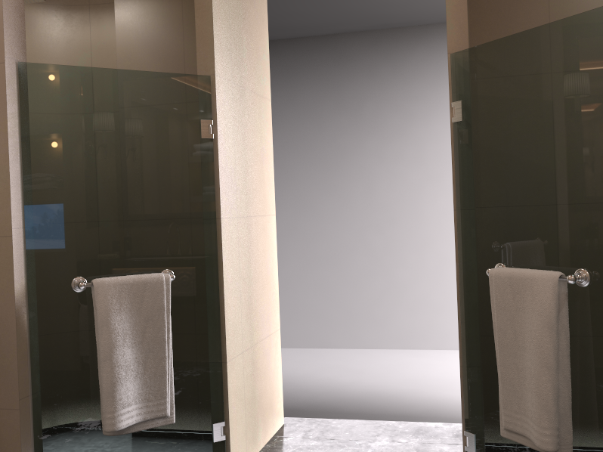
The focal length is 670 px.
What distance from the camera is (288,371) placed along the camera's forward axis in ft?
16.3

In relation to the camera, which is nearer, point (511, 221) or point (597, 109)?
point (597, 109)

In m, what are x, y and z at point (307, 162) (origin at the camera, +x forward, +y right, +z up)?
(5.68, 0.06, 0.54)

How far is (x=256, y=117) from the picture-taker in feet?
11.4

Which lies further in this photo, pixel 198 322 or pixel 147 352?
pixel 198 322

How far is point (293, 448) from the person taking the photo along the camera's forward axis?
11.0 feet

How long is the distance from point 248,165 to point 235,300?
0.68 metres

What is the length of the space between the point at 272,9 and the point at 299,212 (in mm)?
1715

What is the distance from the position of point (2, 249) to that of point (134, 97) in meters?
3.98

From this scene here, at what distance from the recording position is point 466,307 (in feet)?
17.8

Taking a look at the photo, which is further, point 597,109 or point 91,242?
point 91,242

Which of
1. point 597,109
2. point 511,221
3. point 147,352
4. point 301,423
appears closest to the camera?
point 147,352

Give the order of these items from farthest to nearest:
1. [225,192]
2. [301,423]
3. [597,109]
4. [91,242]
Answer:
[91,242]
[597,109]
[301,423]
[225,192]

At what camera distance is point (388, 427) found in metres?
3.61

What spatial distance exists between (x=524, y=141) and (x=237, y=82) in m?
3.21

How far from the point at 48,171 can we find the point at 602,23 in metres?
4.75

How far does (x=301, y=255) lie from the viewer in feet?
18.8

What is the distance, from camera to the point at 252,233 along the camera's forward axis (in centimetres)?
334

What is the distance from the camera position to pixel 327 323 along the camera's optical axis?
18.7 feet

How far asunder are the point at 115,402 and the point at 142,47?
201cm

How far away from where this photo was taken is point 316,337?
572 cm

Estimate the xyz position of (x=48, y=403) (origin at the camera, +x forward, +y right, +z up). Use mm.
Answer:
(5499, -2035, -1427)

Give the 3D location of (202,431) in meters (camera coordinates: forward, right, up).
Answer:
(5.96, -0.86, -1.81)
